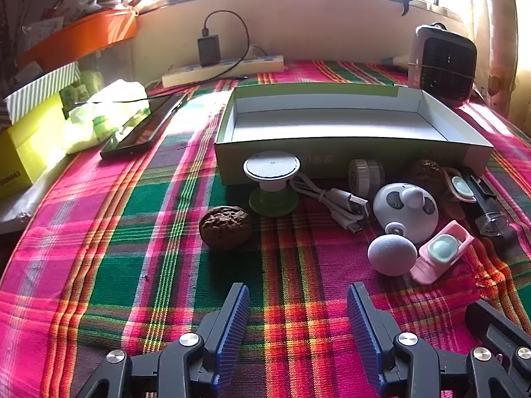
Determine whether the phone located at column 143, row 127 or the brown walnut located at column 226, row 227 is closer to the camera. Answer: The brown walnut
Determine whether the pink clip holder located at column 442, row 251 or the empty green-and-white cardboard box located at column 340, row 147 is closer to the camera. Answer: The pink clip holder
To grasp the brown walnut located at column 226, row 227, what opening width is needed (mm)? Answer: 30mm
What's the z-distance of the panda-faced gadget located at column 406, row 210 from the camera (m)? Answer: 0.147m
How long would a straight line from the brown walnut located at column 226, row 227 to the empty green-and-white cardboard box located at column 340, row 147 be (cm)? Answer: 9.4cm
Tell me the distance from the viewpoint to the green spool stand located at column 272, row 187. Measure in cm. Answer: 15.6cm
